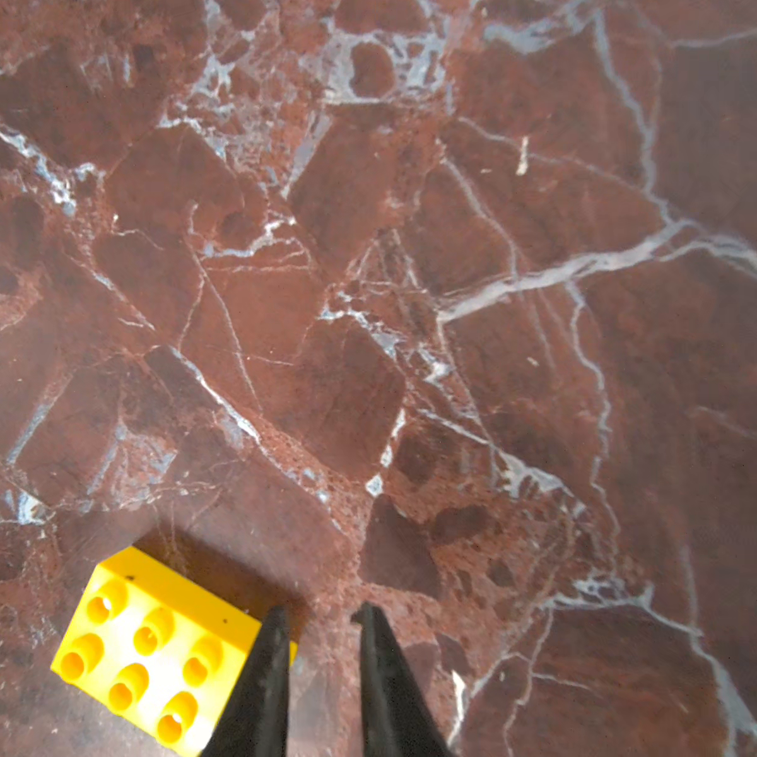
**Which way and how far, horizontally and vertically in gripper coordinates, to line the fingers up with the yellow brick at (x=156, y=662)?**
Left 4.8 centimeters / down 3.3 centimeters.

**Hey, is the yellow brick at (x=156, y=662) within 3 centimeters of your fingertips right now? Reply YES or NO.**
NO.

